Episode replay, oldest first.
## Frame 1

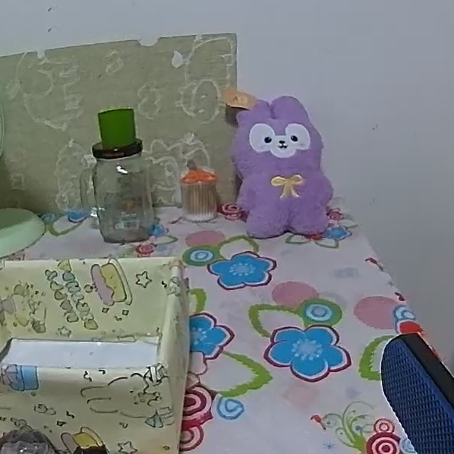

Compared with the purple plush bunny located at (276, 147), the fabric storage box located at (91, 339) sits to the left in the photo.
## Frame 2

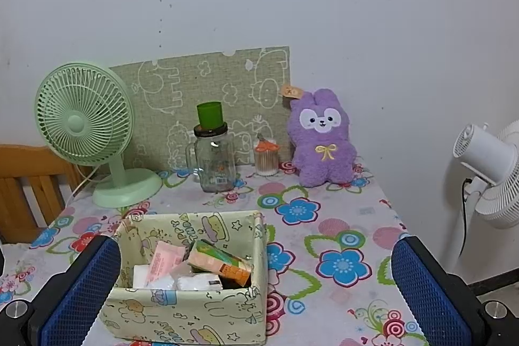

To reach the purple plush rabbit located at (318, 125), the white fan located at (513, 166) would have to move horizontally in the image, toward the left.
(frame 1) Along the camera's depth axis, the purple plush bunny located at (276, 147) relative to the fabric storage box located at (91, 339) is farther.
